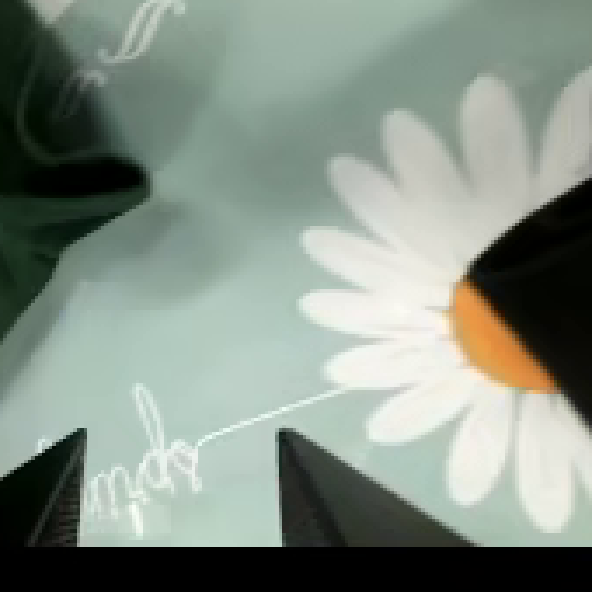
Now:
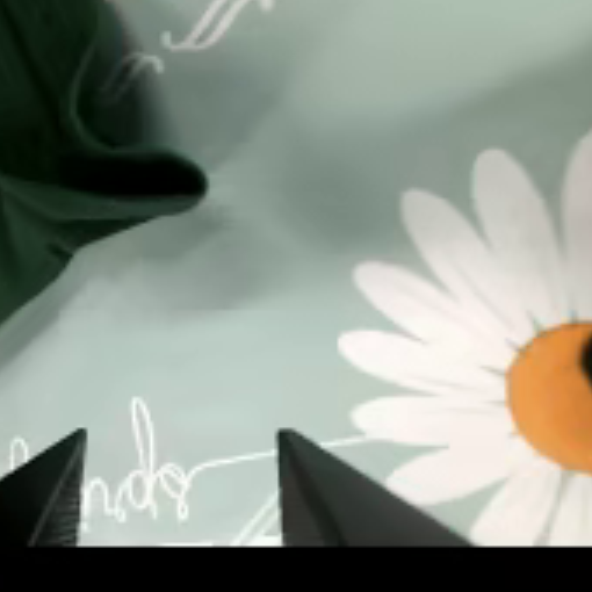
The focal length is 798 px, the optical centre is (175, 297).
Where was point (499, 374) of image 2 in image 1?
[442, 311]
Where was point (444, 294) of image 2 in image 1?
[380, 246]
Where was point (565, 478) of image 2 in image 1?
[519, 398]
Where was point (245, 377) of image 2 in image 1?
[226, 350]
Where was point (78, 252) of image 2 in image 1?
[61, 256]
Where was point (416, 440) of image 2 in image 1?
[383, 385]
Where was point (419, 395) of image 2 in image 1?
[378, 342]
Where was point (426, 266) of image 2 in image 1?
[361, 224]
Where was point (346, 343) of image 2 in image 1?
[306, 304]
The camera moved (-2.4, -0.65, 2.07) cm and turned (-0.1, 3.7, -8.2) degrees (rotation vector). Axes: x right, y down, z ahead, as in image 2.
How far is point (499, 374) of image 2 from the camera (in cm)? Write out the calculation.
In image 1: (442, 311)
Lens distortion: small
Without the rotation = (442, 311) rotated by (0.1, -3.7, 8.2) degrees = (381, 343)
Shift in x = 381 - 499 = -118 px
Pixels from centre = 381 - 175 = 206 px
Depth = (focal length * move right - pixels from centre * move ahead) / shift = (798 * (-2.4) - 206 * 2.07) / (-118) = (-1915.2 - 426.42) / (-118) = -2341.62 / (-118) = 19.8 cm
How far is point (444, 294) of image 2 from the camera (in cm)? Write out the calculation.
In image 1: (380, 246)
Lens distortion: small
Without the rotation = (380, 246) rotated by (0.1, -3.7, 8.2) degrees = (331, 271)
Shift in x = 331 - 444 = -113 px
Pixels from centre = 331 - 175 = 156 px
Depth = (focal length * move right - pixels from centre * move ahead) / shift = (798 * (-2.4) - 156 * 2.07) / (-113) = (-1915.2 - 322.92) / (-113) = -2238.12 / (-113) = 19.8 cm
